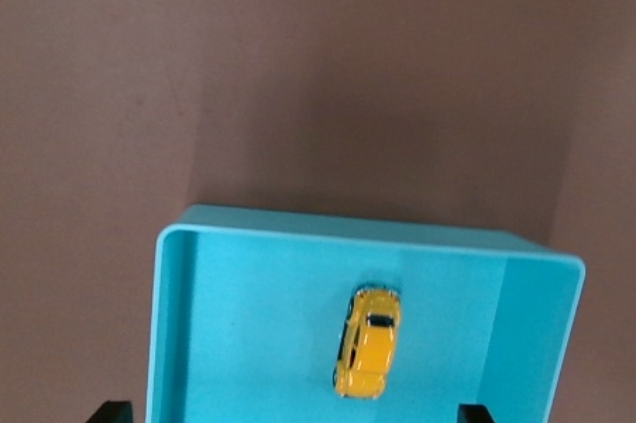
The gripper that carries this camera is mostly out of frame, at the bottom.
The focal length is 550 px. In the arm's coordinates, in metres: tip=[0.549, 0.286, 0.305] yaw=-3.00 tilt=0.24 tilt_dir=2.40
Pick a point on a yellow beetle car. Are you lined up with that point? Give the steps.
Yellow beetle car: at (365, 353)
Spot straight below the gripper: (260, 183)
Gap right in the picture ≈ 0.080 m
Gap up in the picture ≈ -0.144 m
Picture right, in the arm's axes = (cos(yaw), sin(yaw)) = (cos(-3.00), sin(-3.00)) = (-0.990, -0.141)
Picture up, in the arm's axes = (-sin(yaw), cos(yaw)) = (0.141, -0.990)
Move = gap right × picture right + gap up × picture up = 0.080 × (-0.990, -0.141) + (-0.144) × (0.141, -0.990) = (-0.100, 0.131) m
New position = tip + move = (0.549, 0.286) + (-0.100, 0.131) = (0.449, 0.417) m
Length of the move = √((-0.100)² + 0.131²) = 0.165 m
Lined up (within 0.02 m)? 0.165 ≥ 0.02, so no
